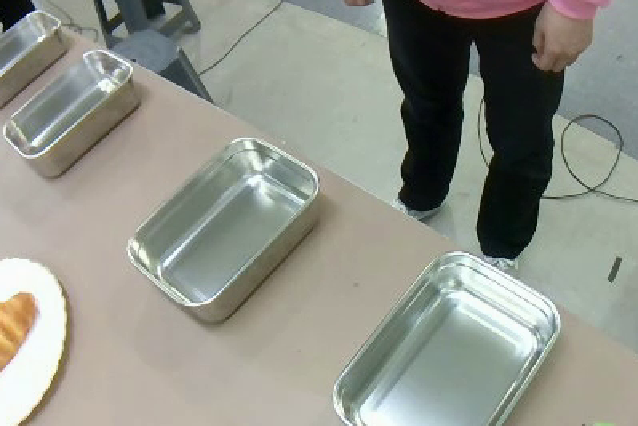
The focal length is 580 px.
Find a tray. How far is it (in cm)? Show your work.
Location: (442, 372)
Edge pixels: (386, 319), (512, 409)
Size in the image = sqrt((512 - 386)^2 + (409 - 319)^2) = 155 px
Physical size: about 13.1 cm
Distance = focal length * physical size / size in the image = 580 * 13.1 / 155 = 49.0 cm
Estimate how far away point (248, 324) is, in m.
0.546
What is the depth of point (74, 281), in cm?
58.0
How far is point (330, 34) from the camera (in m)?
2.175
